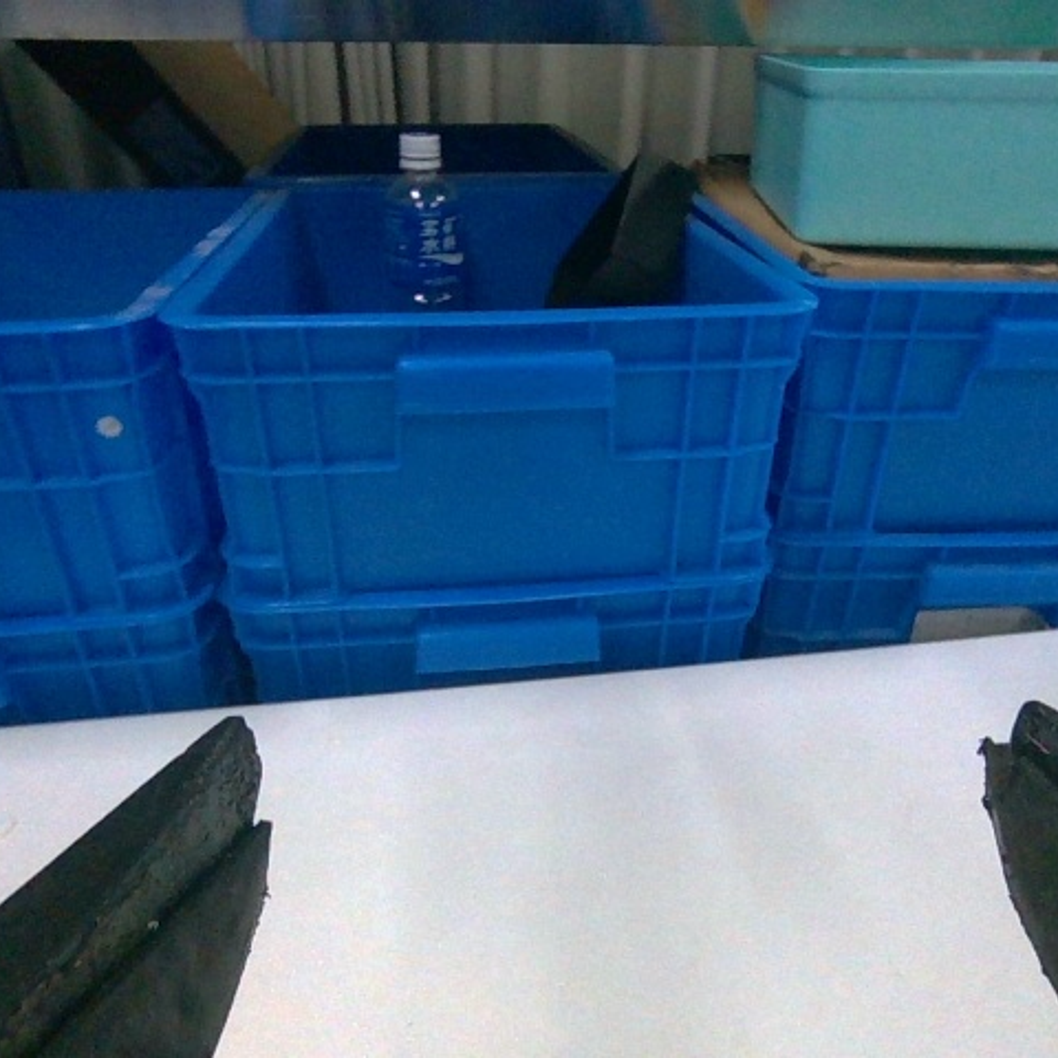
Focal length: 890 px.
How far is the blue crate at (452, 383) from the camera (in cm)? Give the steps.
Physical span: about 29.4 cm
Opposite edges: (199, 403), (797, 356)
Apparent span = sqrt((797 - 199)^2 + (403 - 356)^2) = 600 px
Depth = focal length * physical span / apparent span = 890 * 29.4 / 600 = 43.6 cm
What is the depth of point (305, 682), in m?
0.51
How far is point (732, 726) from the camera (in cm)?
47.7
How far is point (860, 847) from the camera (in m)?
0.41
